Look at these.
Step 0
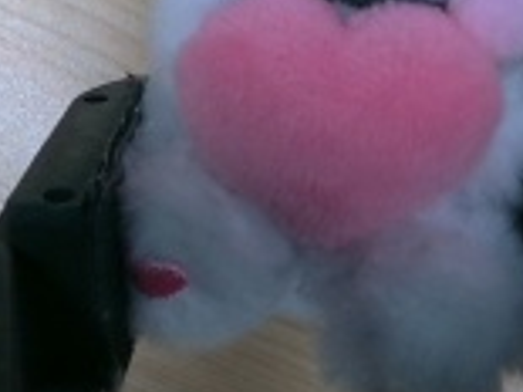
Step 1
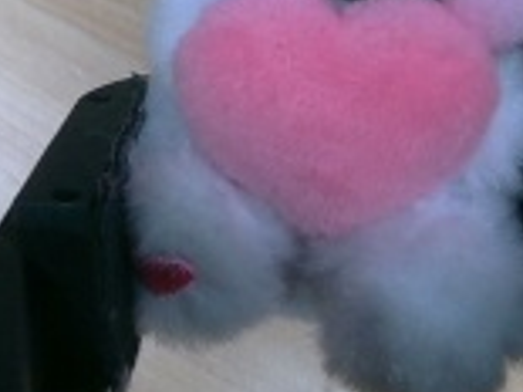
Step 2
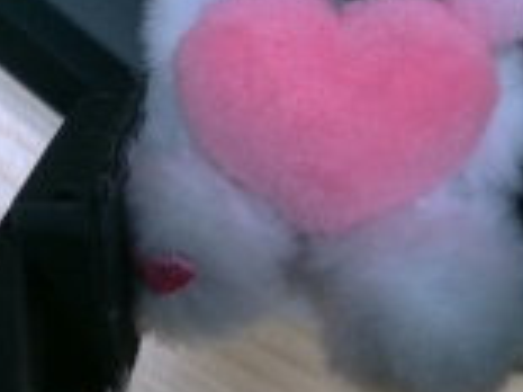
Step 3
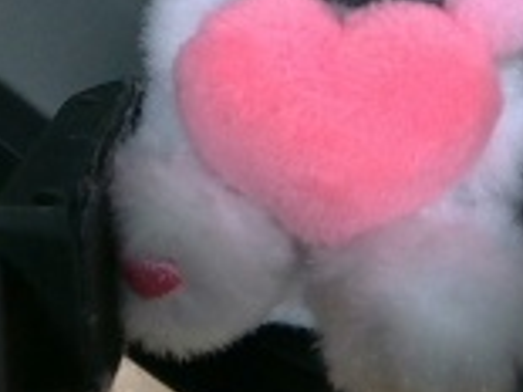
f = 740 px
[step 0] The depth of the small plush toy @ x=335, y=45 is 5.8 cm.
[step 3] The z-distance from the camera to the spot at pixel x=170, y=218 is 6.6 cm.
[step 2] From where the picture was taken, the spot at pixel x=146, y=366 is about 16.9 cm away.
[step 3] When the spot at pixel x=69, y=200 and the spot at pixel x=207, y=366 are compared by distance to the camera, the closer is the spot at pixel x=69, y=200.
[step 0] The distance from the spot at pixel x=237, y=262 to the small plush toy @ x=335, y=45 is 2.0 cm.
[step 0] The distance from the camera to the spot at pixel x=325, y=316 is 6.6 cm.
